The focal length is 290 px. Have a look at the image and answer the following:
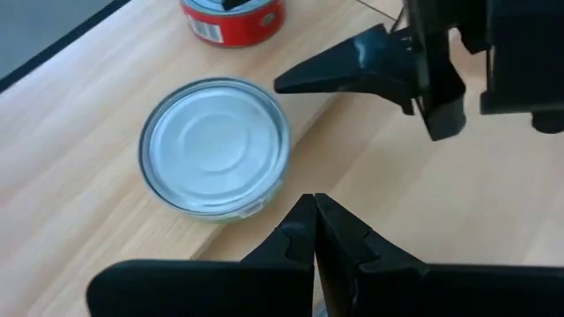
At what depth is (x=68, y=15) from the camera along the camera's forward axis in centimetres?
147.7

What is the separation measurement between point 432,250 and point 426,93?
0.12 meters

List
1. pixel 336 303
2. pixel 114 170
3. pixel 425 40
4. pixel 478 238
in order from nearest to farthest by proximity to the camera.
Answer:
pixel 336 303, pixel 425 40, pixel 114 170, pixel 478 238

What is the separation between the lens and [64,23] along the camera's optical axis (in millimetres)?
1458

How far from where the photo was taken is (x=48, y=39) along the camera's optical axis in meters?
1.42

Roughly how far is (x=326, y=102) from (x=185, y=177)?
113 mm

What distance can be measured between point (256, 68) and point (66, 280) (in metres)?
0.18

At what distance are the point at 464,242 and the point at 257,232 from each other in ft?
0.50

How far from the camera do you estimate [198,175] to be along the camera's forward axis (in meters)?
0.15

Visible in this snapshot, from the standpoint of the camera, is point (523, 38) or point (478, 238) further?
point (478, 238)

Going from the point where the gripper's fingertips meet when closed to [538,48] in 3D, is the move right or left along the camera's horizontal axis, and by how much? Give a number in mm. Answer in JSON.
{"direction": "right", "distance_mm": 60}

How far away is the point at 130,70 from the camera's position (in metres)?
0.21

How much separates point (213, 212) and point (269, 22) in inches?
5.90

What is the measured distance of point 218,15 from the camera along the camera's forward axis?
19.6 centimetres

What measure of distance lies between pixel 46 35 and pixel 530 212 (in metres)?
1.96

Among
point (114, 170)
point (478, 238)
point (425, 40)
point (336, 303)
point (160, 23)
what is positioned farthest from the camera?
point (160, 23)

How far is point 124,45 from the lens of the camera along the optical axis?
0.736 feet

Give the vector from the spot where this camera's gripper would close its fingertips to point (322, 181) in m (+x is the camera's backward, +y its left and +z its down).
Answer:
(-0.119, -0.020, -0.003)

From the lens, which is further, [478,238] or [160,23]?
[160,23]

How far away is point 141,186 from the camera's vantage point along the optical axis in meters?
0.18

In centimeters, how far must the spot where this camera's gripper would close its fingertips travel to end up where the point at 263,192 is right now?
4.5

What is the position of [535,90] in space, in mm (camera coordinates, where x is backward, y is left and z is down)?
(-87, -77, -22)

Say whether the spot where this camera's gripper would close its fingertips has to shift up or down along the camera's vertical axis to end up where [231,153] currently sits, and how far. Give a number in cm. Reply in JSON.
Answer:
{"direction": "up", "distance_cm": 2.3}

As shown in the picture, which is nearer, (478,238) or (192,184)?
(192,184)

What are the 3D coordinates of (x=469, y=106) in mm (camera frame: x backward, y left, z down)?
(-254, -166, -49)

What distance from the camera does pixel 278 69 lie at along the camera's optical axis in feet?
0.71

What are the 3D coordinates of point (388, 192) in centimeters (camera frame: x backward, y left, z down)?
(-22.5, -8.2, 2.5)
